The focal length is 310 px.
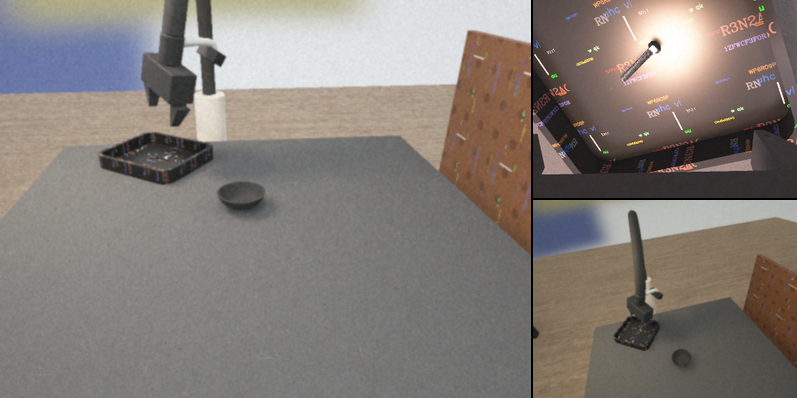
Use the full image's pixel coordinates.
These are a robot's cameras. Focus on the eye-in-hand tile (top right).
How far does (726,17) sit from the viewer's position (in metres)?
0.192

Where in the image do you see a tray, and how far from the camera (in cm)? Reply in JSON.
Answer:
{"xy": [615, 23], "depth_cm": 20.9}

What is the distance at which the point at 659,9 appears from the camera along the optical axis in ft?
0.650

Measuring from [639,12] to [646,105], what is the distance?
0.072 m

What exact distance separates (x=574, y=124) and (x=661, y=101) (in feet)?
0.268

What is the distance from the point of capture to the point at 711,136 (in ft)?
0.793

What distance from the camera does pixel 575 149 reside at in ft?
0.854

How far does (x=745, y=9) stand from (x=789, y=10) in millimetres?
26

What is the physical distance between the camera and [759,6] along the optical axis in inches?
6.32

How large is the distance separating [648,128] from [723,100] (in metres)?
0.066

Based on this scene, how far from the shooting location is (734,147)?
22.1 cm

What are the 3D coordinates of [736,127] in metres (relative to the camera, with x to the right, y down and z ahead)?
(0.053, 0.021, 0.233)

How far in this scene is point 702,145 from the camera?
240 mm

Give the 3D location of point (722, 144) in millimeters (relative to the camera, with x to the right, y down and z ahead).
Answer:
(43, 34, 230)

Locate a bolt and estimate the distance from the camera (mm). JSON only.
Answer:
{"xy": [642, 60], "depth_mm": 213}

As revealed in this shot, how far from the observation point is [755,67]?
0.672ft
